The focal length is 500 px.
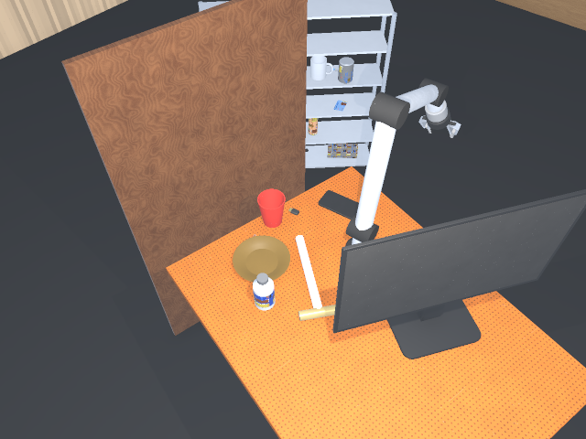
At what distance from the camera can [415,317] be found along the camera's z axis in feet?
4.470

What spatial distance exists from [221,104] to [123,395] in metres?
1.335

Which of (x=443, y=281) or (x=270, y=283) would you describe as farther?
(x=270, y=283)

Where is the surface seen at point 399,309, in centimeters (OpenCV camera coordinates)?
(26.1, 22.1, 124.0)

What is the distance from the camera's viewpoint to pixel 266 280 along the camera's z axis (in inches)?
51.59

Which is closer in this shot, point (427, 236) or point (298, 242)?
point (427, 236)

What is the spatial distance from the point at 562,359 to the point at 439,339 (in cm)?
30.7

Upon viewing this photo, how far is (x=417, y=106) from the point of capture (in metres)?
1.272

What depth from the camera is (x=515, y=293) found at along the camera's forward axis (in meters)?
2.437

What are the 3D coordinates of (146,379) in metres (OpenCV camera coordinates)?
(-0.640, 0.696, 2.171)

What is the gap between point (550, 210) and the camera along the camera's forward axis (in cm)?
108.1

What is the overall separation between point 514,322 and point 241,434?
1.194m

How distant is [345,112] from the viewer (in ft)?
8.900

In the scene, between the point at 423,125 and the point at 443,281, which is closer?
the point at 443,281

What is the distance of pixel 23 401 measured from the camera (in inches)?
82.99

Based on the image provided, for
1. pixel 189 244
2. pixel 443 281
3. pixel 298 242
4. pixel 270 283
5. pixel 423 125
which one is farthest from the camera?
pixel 189 244

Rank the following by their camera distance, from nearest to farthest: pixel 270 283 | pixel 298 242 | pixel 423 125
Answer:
pixel 270 283, pixel 298 242, pixel 423 125

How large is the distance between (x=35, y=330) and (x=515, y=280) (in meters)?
2.082

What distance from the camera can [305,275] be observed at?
1.444m

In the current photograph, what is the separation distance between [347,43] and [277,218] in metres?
1.298

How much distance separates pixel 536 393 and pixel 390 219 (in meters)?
0.622

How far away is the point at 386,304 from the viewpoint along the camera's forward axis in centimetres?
119.9

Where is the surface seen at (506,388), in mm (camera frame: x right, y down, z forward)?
(523, 414, 1249)
